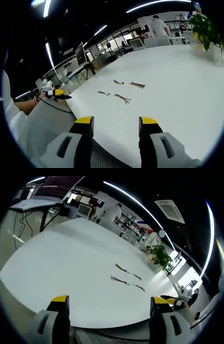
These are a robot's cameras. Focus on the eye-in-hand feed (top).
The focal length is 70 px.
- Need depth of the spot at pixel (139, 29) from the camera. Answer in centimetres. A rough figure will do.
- 246 centimetres from the camera.
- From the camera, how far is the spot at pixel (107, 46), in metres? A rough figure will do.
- It's roughly 4.76 metres from the lens.
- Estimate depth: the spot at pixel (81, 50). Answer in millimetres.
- Around 709 millimetres.
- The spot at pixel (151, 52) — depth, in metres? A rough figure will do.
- The depth is 0.69 metres.
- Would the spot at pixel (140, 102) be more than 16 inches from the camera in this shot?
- No.
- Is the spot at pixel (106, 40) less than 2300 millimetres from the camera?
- No.
